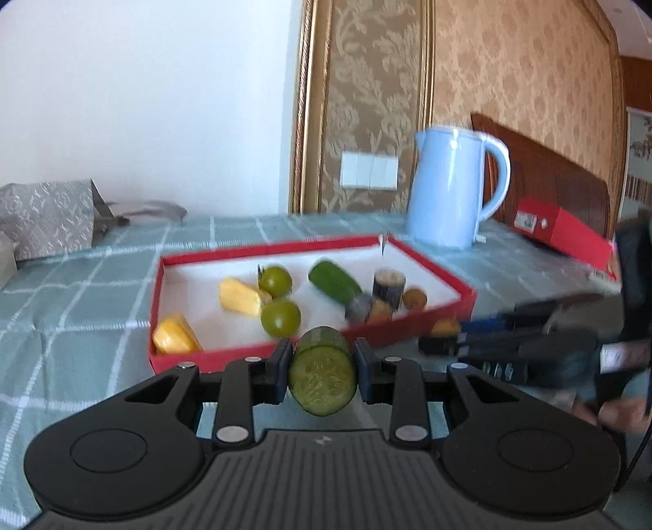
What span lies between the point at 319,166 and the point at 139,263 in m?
0.489

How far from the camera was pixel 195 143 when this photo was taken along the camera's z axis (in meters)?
0.674

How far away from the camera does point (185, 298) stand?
1.002 feet

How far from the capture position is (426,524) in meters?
0.035

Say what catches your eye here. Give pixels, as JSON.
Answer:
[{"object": "red tray", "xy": [428, 322]}]

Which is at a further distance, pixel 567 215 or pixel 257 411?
pixel 567 215

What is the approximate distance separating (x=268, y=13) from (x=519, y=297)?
0.865 metres

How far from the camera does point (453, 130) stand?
0.496 metres

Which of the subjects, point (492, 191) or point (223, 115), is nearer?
point (223, 115)

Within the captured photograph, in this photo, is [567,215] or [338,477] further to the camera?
[567,215]

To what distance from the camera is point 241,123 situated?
696 millimetres

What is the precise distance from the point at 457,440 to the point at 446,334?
178 millimetres

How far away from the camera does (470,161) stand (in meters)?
0.510

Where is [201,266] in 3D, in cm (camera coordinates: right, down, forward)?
(-14.6, -0.7, 34.8)

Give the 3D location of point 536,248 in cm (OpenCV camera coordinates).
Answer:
(54.2, -6.2, 63.3)

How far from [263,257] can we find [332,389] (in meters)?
0.288

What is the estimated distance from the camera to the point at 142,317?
26.7cm

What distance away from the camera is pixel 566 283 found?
0.439 meters
